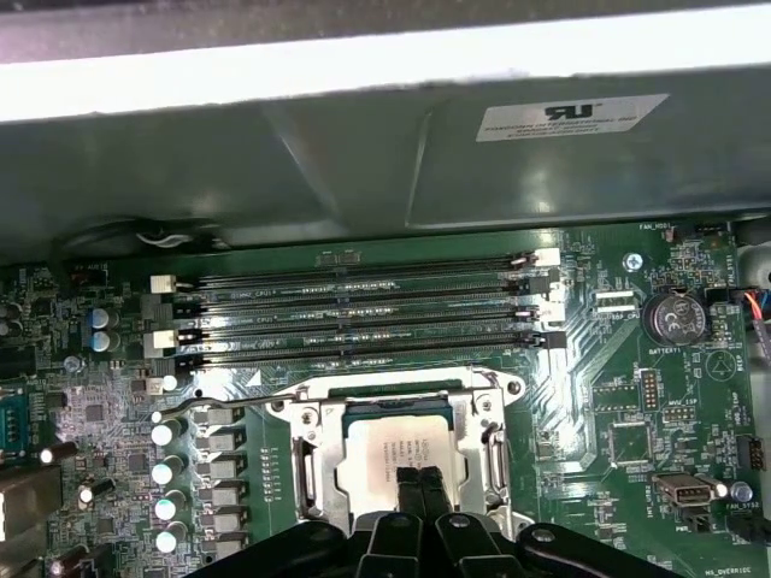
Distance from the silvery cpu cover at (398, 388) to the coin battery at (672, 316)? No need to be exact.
0.11 metres
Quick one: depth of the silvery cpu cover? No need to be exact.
0.19 metres
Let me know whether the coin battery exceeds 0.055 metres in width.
no
